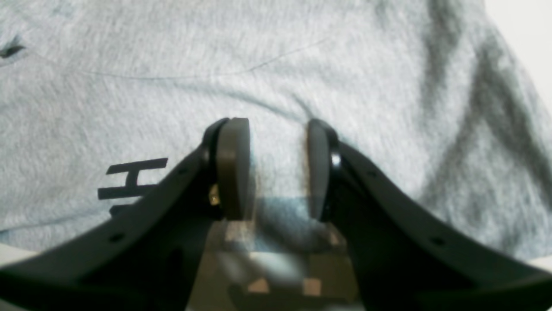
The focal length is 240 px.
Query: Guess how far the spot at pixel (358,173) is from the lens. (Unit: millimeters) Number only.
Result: 78
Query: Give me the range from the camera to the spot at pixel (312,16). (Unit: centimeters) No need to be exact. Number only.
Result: 12
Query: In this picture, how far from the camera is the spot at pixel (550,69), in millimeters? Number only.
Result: 104
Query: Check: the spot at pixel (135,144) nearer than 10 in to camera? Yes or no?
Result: Yes
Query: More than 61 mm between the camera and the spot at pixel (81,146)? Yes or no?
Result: Yes
